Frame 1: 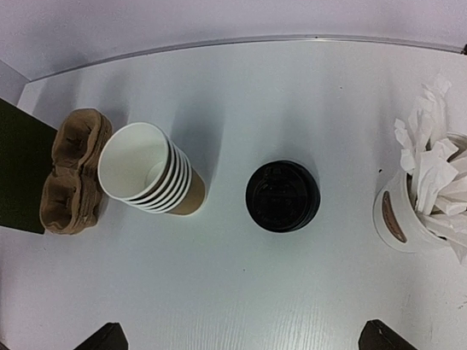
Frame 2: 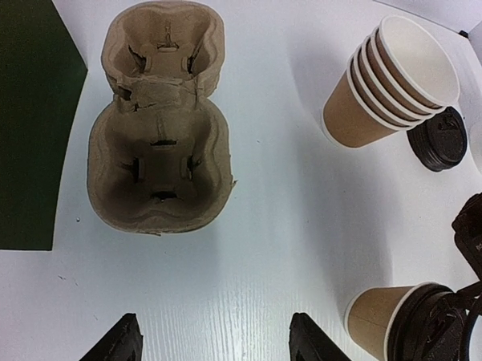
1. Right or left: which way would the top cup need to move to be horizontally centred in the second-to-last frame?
right
